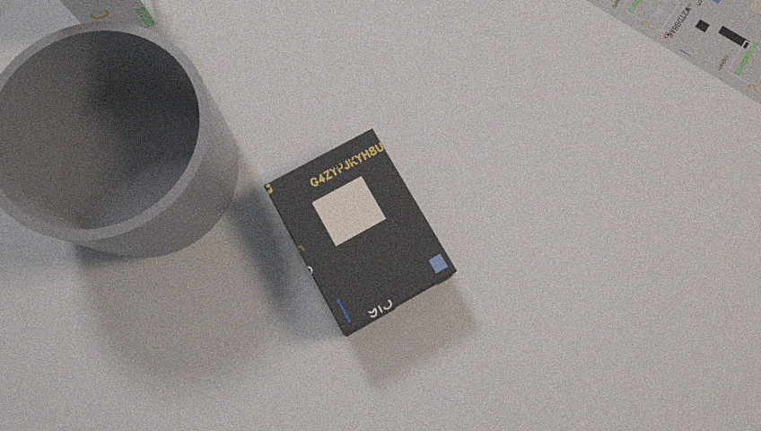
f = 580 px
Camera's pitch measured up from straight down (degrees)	13 deg
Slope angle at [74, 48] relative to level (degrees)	88 deg
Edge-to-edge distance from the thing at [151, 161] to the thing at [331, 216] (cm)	1.8 cm
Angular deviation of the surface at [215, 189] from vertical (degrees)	2 deg
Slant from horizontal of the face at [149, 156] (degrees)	0 deg
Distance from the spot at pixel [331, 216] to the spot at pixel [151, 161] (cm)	9.5 cm
